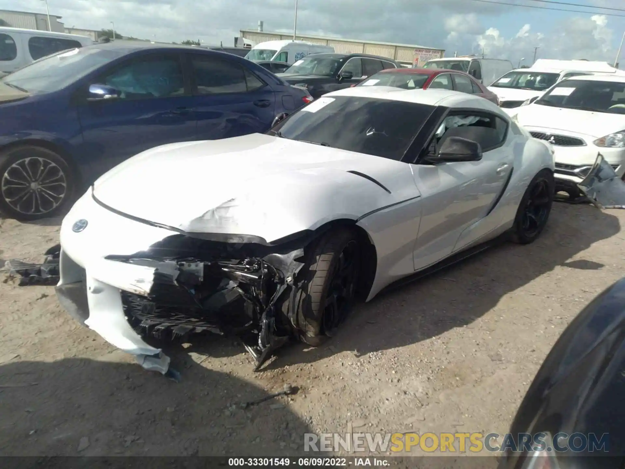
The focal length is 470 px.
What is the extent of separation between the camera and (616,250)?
4883 millimetres

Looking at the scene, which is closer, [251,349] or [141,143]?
[251,349]

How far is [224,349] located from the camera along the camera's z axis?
2.77 meters

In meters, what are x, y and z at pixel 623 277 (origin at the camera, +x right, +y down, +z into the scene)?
(1.43, 0.20, 2.16)

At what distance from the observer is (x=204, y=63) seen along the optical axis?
5.55 meters

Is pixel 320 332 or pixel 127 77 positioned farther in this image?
pixel 127 77

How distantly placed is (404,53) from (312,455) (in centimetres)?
4163

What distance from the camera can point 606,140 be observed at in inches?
245

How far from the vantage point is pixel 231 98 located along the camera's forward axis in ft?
18.7

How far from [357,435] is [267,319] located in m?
0.74

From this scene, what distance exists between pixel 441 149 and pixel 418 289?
108cm

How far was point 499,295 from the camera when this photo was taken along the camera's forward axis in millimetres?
3725

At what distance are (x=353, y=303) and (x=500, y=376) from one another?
3.35 feet

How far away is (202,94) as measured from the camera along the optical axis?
545 cm

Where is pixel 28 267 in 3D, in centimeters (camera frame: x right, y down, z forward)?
(-204, 24, 339)

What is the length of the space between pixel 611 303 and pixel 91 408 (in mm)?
2397

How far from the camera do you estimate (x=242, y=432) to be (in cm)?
222

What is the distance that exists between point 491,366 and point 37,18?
1525 inches

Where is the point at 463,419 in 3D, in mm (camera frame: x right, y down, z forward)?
(772, 949, 2410)

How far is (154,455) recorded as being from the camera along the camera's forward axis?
2.07 m

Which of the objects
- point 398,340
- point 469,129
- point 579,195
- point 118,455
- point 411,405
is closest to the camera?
point 118,455

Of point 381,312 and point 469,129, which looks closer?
point 381,312

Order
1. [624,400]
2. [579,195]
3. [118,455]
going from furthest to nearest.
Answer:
[579,195] → [118,455] → [624,400]
